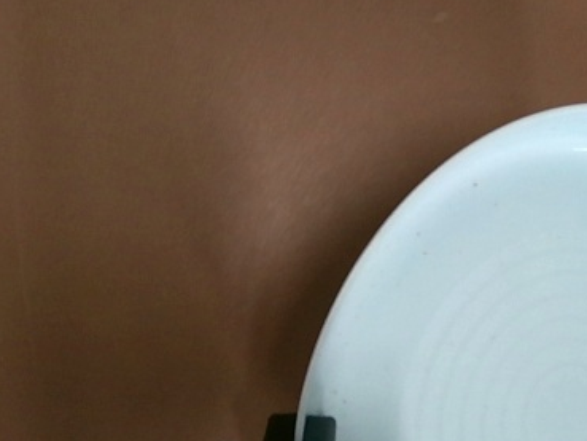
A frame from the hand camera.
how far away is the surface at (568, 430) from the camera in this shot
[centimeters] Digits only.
17.7

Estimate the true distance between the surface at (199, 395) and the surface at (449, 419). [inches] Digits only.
3.3

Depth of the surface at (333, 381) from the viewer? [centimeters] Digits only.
15.5

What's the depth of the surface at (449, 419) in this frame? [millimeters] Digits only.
168

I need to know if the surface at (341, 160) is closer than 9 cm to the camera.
Nope.

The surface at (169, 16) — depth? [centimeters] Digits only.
20.9

